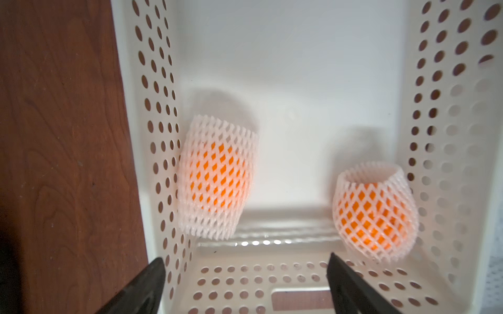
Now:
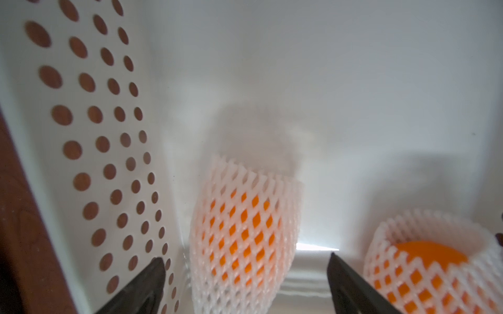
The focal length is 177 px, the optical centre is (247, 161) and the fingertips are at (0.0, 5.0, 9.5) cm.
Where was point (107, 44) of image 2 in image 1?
[157, 4]
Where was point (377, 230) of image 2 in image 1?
[338, 177]
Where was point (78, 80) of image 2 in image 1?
[145, 17]
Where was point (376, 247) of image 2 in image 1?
[338, 189]
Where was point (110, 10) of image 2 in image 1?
out of view
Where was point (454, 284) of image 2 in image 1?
[381, 194]
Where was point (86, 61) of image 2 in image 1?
[148, 8]
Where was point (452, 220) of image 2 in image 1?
[381, 164]
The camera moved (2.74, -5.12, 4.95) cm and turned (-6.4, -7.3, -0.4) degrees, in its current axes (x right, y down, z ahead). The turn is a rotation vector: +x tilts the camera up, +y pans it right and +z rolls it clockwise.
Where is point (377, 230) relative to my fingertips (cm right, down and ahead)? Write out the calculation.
Same point in image 1: (338, 177)
Lens distortion: small
Without the rotation = (338, 177) rotated by (6.4, 7.3, 0.4) degrees = (368, 158)
Parallax in y = 158 − 230 = -72 px
Pixels from centre = 158 − 161 = -3 px
Depth = (focal length × move down − pixels from centre × move ahead) ÷ parallax = (177 × (-5.12) − (-3) × 4.95) ÷ (-72) = (-906.24 − (-14.85)) ÷ (-72) = -891.39 ÷ (-72) = 12.4 cm
Right of the camera ≈ 9.2 cm
Down from the camera ≈ 4.5 cm
From the fingertips = (right, down, depth) − fingertips = (9.2, 4.5, 12.4) − (0.0, 5.0, 9.5) = (9.2, -0.5, 2.9) cm
Would the fingertips close on that exact spot? no
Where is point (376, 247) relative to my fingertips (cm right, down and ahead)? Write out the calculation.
Same point in image 1: (338, 189)
Lens distortion: small
Without the rotation = (338, 189) rotated by (6.4, 7.3, 0.4) degrees = (367, 171)
Parallax in y = 171 − 247 = -76 px
Pixels from centre = 171 − 161 = 10 px
Depth = (focal length × move down − pixels from centre × move ahead) ÷ parallax = (177 × (-5.12) − 10 × 4.95) ÷ (-76) = (-906.24 − 49.5) ÷ (-76) = -955.74 ÷ (-76) = 12.6 cm
Right of the camera ≈ 9.2 cm
Down from the camera ≈ 5.7 cm
From the fingertips = (right, down, depth) − fingertips = (9.2, 5.7, 12.6) − (0.0, 5.0, 9.5) = (9.2, 0.7, 3.1) cm
Would the fingertips close on that exact spot? no
